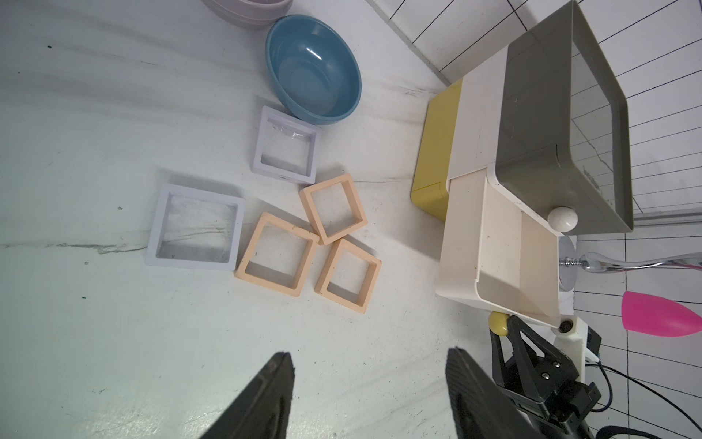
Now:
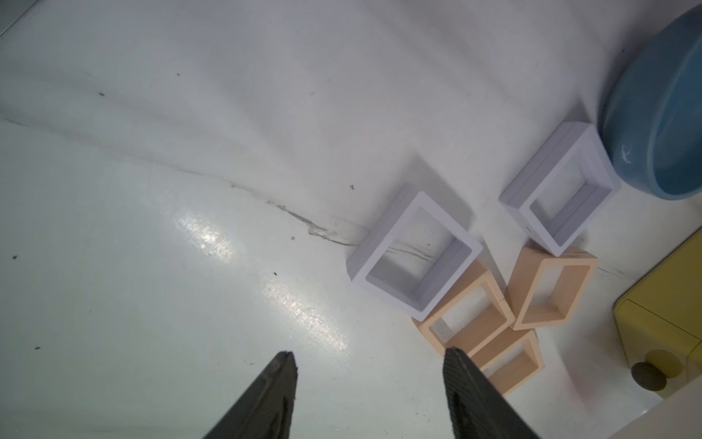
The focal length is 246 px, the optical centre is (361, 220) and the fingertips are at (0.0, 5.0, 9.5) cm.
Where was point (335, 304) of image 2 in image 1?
[160, 298]
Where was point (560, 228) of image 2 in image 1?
[309, 168]
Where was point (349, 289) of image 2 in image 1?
[166, 281]
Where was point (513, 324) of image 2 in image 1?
[320, 241]
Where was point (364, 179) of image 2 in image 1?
[128, 199]
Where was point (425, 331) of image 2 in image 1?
[243, 276]
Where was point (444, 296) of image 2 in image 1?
[240, 245]
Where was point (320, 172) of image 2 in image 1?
[85, 208]
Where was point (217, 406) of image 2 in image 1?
out of view
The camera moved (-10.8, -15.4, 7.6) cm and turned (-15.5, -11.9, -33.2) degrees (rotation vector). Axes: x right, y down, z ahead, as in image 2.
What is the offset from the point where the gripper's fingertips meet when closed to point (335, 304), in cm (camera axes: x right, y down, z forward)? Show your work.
Match in image 1: (160, 298)
Lens distortion: small
Corrected for the turn = (160, 298) rotated by (15.5, 11.9, 33.2) degrees = (239, 134)
Shift in y = 134 - 304 = -170 px
Pixels from centre = 134 - 220 = -86 px
Depth = (focal length * move down - pixels from centre * move ahead) / shift = (246 * (-15.4) - (-86) * 7.6) / (-170) = (-3788.4 - (-653.6)) / (-170) = -3134.8 / (-170) = 18.4 cm
Right of the camera ~ -1.9 cm
Down from the camera ~ 5.9 cm
From the fingertips = (right, down, depth) - fingertips = (-1.9, 5.9, 18.4) - (0.0, 5.0, 9.5) = (-1.9, 0.9, 8.9) cm
Between the fingers? no
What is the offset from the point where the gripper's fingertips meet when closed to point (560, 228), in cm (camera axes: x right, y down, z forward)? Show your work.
Match in image 1: (309, 168)
Lens distortion: small
Corrected for the turn = (309, 168) rotated by (15.5, 11.9, 33.2) degrees = (416, 89)
Shift in x = 416 - 560 = -144 px
Pixels from centre = 416 - 361 = 55 px
Depth = (focal length * move right - pixels from centre * move ahead) / shift = (246 * (-10.8) - 55 * 7.6) / (-144) = (-2656.8 - 418) / (-144) = -3074.8 / (-144) = 21.4 cm
Right of the camera = (x - centre x) * depth / focal length = (560 - 361) * 21.4 / 246 = 17.3 cm
Down from the camera = (y - centre y) * depth / focal length = (228 - 220) * 21.4 / 246 = 0.7 cm
From the fingertips = (right, down, depth) - fingertips = (17.3, 0.7, 21.4) - (0.0, 5.0, 9.5) = (17.3, -4.3, 11.9) cm
Between the fingers? no
